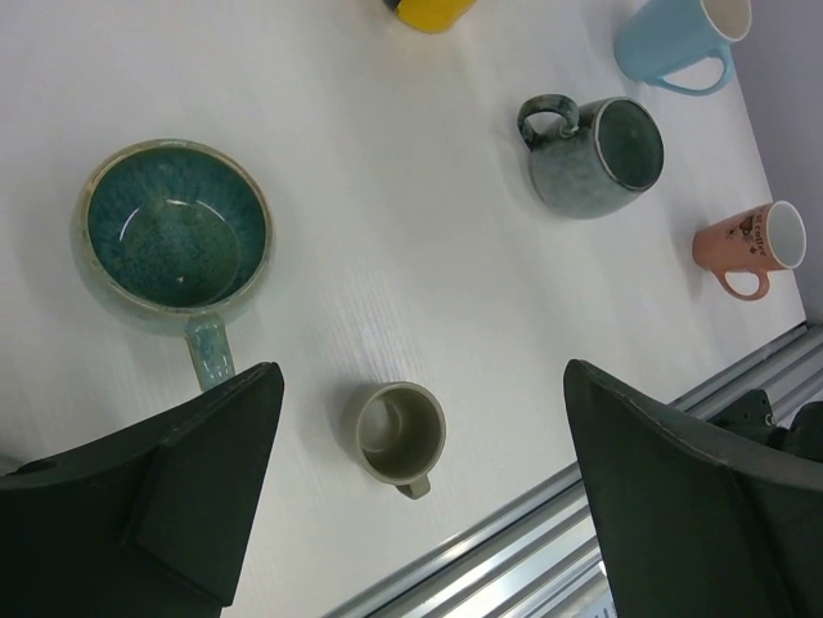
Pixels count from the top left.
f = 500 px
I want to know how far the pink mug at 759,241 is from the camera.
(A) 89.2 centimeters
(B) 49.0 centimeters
(B)
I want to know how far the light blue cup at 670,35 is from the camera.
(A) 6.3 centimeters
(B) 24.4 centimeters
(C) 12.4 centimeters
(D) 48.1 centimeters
(D)
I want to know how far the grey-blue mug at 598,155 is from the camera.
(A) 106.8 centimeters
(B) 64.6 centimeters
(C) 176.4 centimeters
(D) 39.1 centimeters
(D)
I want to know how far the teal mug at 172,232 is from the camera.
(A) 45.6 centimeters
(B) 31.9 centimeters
(B)
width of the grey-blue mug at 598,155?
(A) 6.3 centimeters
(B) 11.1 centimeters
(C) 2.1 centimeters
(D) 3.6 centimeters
(B)
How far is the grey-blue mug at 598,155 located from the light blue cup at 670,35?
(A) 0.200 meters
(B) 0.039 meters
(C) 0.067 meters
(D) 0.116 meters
(A)
